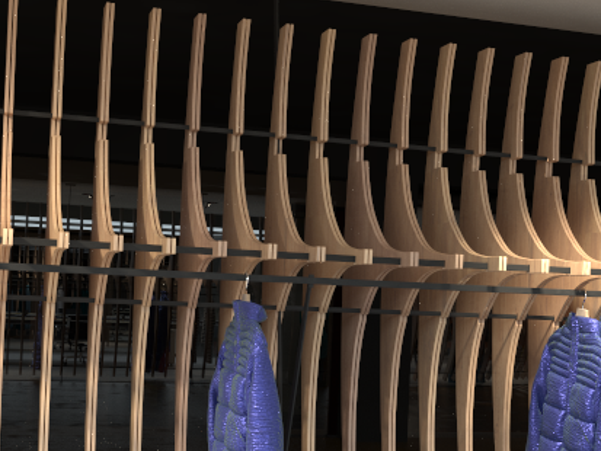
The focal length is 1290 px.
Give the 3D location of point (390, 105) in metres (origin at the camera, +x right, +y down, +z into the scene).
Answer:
(0.72, -0.95, 10.32)

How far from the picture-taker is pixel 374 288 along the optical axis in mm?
5415

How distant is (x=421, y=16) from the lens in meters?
7.05

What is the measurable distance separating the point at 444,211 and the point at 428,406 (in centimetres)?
87

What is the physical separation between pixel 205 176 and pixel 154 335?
1.56 metres

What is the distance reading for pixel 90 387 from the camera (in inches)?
211

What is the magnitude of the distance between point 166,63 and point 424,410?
4.08m

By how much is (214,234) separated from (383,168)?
67.8 inches

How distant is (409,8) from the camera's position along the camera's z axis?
6293mm

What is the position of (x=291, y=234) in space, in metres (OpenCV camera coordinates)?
(-0.03, 0.04, 5.25)

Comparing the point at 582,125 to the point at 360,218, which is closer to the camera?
the point at 360,218

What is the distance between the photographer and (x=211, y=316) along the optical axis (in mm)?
12395

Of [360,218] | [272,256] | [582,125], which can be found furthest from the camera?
[582,125]

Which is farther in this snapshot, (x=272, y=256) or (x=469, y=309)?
(x=469, y=309)

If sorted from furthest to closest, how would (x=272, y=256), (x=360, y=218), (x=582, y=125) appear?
(x=582, y=125) → (x=360, y=218) → (x=272, y=256)

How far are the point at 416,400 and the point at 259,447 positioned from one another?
8.47 meters

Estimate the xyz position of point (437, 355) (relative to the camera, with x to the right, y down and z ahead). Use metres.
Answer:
(0.61, 0.58, 5.70)

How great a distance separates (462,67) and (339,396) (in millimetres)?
4983

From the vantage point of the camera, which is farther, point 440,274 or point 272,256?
point 440,274

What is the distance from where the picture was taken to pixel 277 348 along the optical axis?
5525 millimetres

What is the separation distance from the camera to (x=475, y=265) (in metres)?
5.11

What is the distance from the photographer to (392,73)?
29.1 ft

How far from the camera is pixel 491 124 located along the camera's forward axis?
36.2ft
